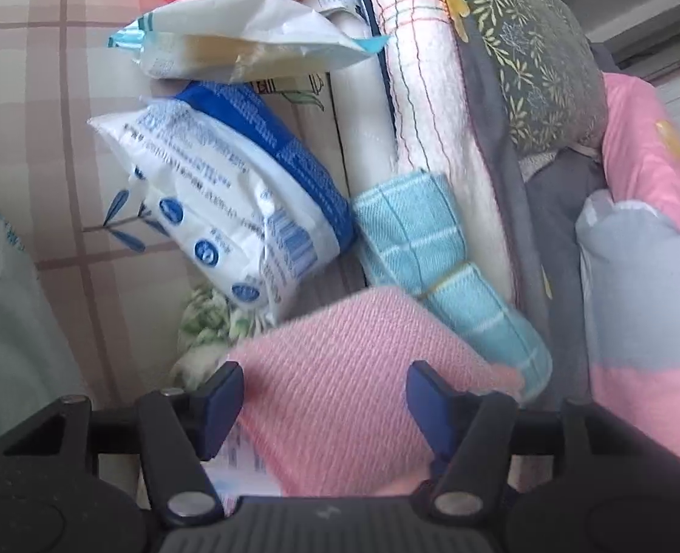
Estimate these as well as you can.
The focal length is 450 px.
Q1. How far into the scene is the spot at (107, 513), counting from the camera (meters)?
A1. 0.054 meters

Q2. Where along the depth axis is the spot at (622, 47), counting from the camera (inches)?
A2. 106.0 inches

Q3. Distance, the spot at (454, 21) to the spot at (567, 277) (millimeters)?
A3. 274 millimeters

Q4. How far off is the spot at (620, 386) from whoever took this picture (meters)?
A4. 0.380 meters

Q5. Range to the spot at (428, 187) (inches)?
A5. 9.1 inches

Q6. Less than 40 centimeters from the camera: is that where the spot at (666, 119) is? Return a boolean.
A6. false

